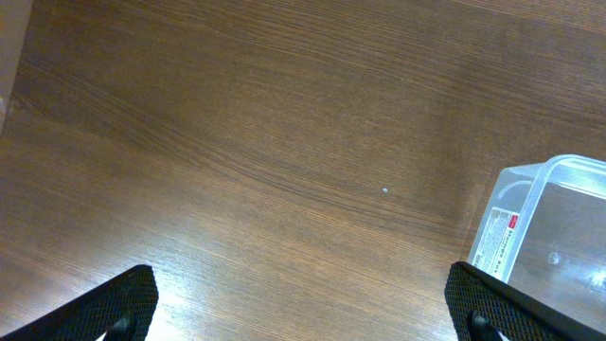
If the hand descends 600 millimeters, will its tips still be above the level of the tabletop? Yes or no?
no
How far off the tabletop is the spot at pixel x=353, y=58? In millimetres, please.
0
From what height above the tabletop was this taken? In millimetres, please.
375
